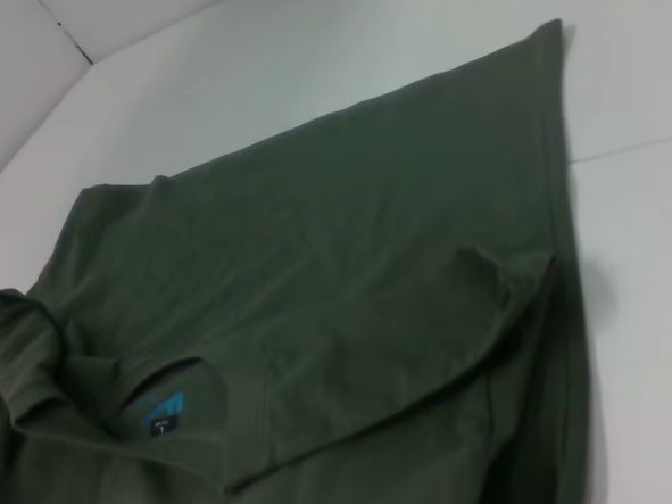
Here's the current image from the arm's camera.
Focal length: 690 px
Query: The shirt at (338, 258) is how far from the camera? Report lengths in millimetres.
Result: 461
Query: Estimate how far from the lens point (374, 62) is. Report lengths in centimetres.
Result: 65.1
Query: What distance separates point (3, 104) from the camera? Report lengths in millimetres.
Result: 1100
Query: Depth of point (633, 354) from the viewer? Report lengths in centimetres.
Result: 30.5
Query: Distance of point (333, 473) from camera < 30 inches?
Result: yes
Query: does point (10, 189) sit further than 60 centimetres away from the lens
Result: yes
